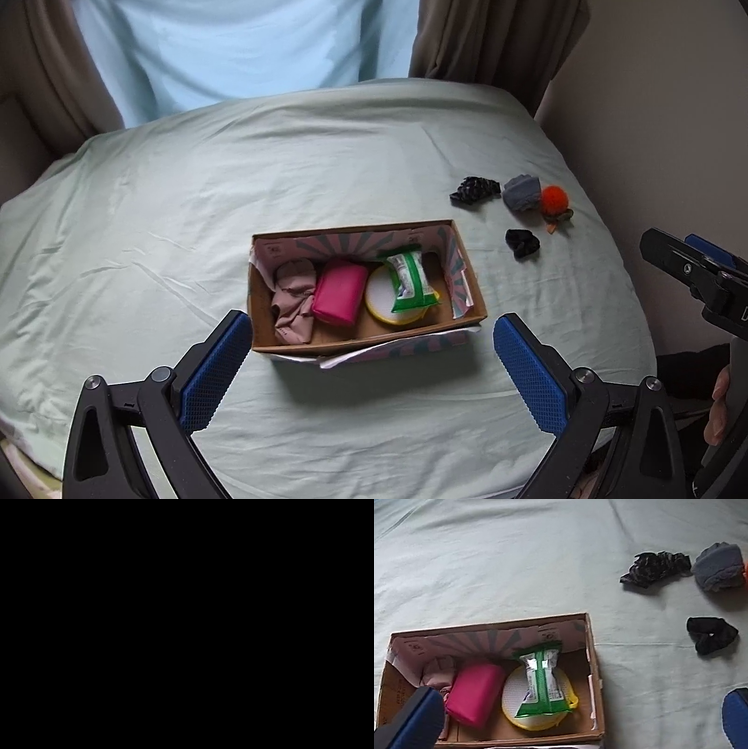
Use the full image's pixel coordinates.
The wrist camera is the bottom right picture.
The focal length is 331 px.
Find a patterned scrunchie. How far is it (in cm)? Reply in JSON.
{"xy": [654, 566], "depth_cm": 53.0}
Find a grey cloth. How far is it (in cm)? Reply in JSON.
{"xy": [718, 566], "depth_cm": 47.5}
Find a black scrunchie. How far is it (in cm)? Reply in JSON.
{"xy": [713, 634], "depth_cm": 45.6}
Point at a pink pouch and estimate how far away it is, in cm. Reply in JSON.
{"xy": [474, 693], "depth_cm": 44.0}
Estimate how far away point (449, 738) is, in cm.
43.8
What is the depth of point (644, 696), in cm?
44.5
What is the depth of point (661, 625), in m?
0.505
